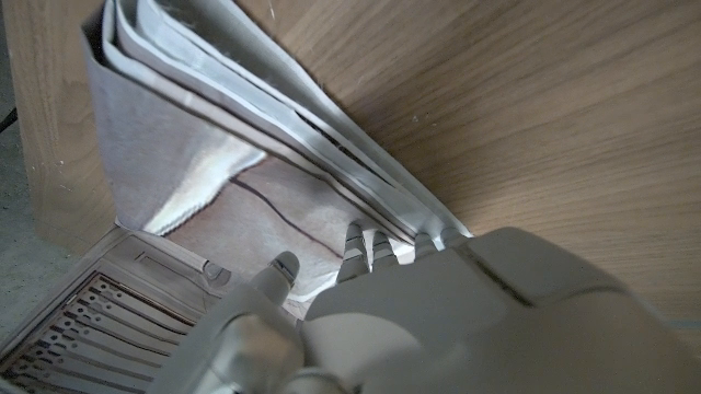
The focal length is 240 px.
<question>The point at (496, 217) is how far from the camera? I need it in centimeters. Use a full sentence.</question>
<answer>From where the picture was taken, the point at (496, 217) is about 16.9 centimeters away.</answer>
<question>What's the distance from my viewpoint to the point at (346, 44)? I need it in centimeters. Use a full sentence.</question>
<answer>The camera is separated from the point at (346, 44) by 11.1 centimeters.</answer>
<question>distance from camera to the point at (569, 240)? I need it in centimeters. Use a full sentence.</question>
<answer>The point at (569, 240) appears at a camera distance of 16.9 centimeters.</answer>
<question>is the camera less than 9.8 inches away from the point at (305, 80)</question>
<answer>yes</answer>
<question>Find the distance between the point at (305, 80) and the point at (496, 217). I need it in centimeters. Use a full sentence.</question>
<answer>The distance from the point at (305, 80) to the point at (496, 217) is 14.9 centimeters.</answer>
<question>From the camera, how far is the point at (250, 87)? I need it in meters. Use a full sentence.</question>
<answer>The camera sees the point at (250, 87) at a depth of 0.120 meters.</answer>
